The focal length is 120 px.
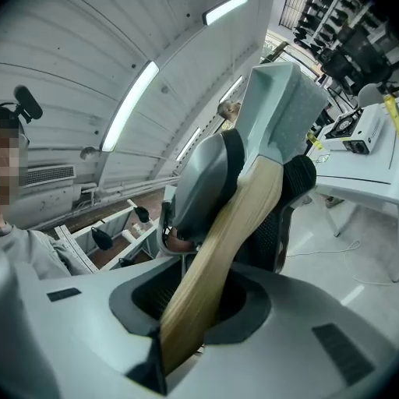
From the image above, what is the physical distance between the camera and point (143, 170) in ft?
9.571

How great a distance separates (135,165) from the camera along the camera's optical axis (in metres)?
2.518

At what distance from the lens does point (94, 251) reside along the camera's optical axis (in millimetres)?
1199

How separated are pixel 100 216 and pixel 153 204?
57.28 inches

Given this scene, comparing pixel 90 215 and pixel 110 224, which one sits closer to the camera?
pixel 110 224

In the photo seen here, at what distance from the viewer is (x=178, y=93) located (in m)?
1.861

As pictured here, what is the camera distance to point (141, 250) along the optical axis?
174.6 cm

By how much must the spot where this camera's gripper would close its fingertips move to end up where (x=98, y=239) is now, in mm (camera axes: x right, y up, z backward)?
(-906, -319, -730)

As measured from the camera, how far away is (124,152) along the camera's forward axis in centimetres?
190.4

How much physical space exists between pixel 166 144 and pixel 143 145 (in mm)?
875

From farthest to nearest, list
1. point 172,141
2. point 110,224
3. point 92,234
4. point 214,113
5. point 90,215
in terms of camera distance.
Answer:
1. point 214,113
2. point 172,141
3. point 90,215
4. point 110,224
5. point 92,234

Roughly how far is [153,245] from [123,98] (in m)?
1.983

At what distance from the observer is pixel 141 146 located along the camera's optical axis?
2168 millimetres

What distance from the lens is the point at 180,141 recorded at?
305.9cm

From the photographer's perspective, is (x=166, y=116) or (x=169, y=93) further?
(x=166, y=116)

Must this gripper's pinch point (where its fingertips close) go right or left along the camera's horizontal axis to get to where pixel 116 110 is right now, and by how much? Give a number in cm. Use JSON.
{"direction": "left", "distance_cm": 87.1}

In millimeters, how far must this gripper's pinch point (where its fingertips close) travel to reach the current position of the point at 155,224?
1598

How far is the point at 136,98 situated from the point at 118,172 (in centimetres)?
163.6

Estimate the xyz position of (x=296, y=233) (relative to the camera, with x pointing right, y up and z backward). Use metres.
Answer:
(1.192, -0.410, -1.203)

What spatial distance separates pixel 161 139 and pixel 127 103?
5.665 feet

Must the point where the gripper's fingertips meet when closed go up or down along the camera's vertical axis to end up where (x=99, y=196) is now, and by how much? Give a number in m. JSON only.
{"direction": "up", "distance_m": 0.100}

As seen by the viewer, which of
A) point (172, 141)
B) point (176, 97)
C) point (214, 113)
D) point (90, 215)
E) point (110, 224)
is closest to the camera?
point (110, 224)

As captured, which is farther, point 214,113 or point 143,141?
point 214,113

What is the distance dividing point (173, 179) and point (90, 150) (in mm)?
3594

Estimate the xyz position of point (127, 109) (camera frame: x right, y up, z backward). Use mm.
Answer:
(-802, 1032, -1005)

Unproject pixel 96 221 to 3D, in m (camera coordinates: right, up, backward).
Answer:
(-1.681, -0.367, -1.512)

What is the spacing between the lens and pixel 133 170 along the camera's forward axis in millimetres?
2530
